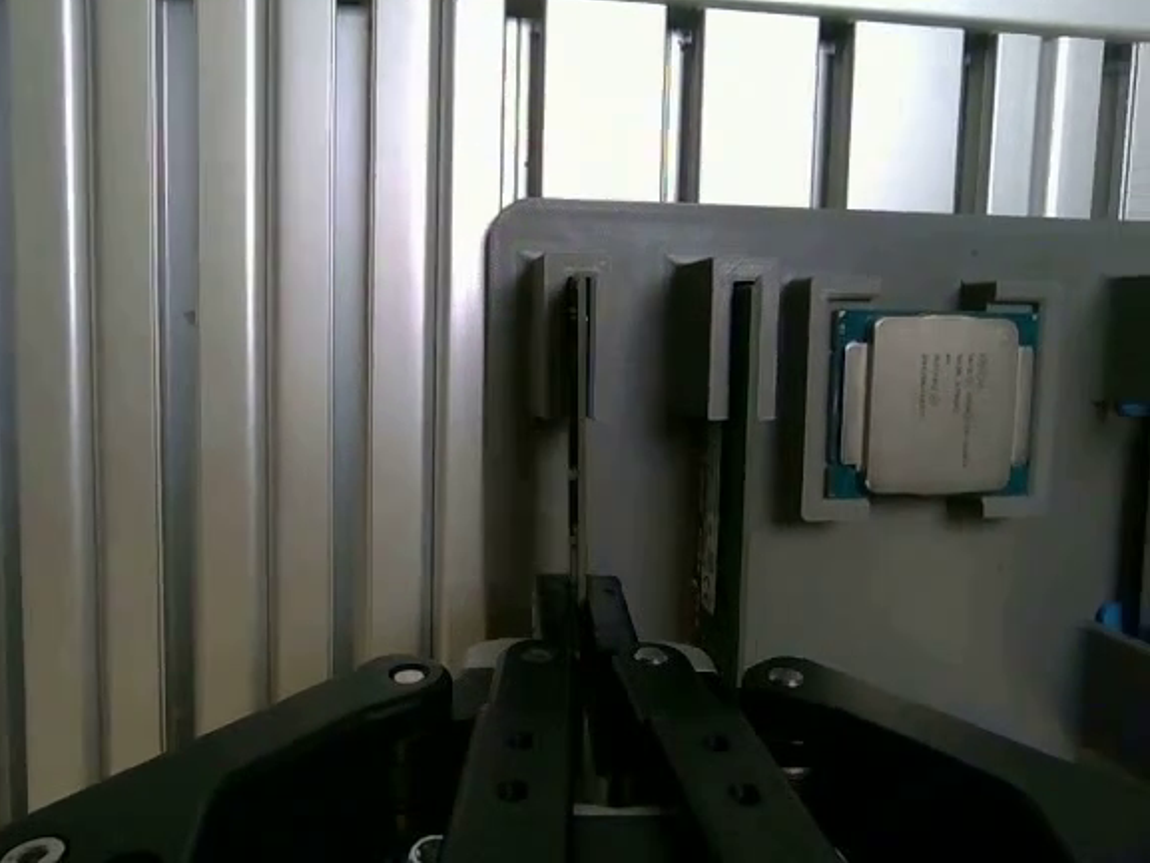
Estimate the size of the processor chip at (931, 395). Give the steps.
Physical size ≈ 4.2 cm
Edge pixels: (929, 494), (934, 313)
Size in pixels = √((934 - 929)² + (494 - 313)²) = 181 px
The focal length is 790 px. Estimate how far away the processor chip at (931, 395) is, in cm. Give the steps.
Distance from the camera = focal length × physical size / size in pixels = 790 × 4.2 / 181 = 18.3 cm
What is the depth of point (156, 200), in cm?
18.3
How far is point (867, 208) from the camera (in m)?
0.20
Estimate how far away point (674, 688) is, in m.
0.10
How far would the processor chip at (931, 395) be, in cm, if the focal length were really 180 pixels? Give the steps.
Distance from the camera = focal length × physical size / size in pixels = 180 × 4.2 / 181 = 4.2 cm
